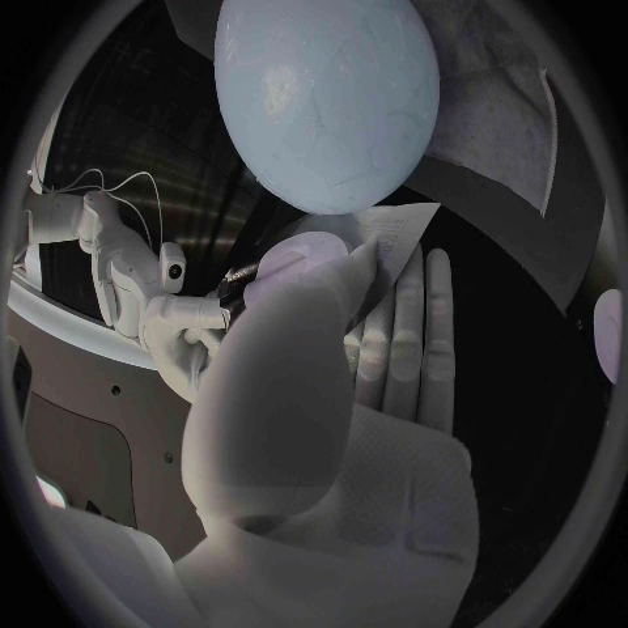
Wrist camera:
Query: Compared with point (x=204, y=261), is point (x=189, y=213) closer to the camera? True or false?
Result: True
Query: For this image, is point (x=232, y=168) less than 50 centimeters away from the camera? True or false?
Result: False
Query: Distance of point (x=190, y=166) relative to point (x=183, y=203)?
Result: Best guess: 19.0 centimeters.
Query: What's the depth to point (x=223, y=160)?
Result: Roughly 86.4 centimeters.
